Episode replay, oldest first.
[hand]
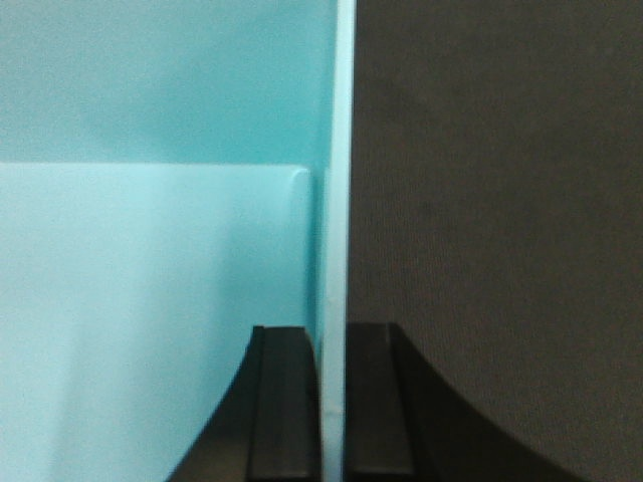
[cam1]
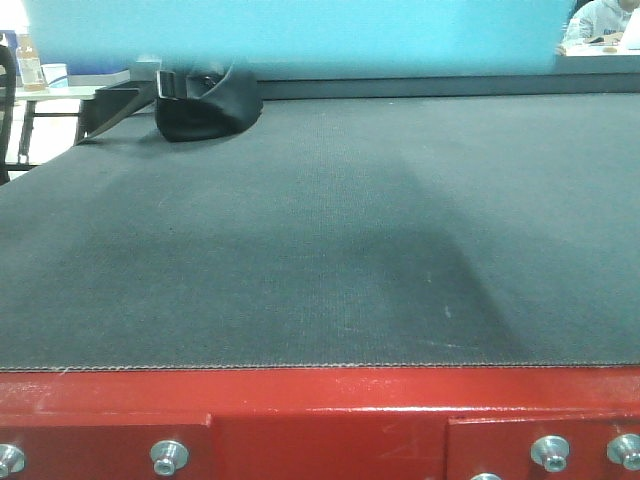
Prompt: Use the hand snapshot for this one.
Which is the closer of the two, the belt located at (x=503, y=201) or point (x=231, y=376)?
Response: point (x=231, y=376)

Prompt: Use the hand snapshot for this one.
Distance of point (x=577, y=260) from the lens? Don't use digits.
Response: thirty-nine centimetres

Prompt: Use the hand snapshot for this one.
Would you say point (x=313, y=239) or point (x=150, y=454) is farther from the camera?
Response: point (x=313, y=239)

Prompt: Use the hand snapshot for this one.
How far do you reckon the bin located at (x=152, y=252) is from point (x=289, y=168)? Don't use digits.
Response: eight centimetres

